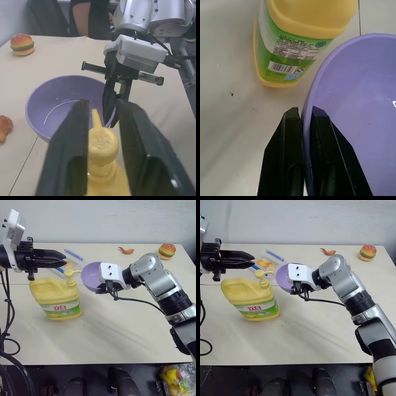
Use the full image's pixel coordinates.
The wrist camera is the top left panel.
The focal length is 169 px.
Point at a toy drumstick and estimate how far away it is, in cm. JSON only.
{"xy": [3, 125], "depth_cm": 37.9}
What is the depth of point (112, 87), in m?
0.243
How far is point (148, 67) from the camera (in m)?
0.197
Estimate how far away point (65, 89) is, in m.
0.299
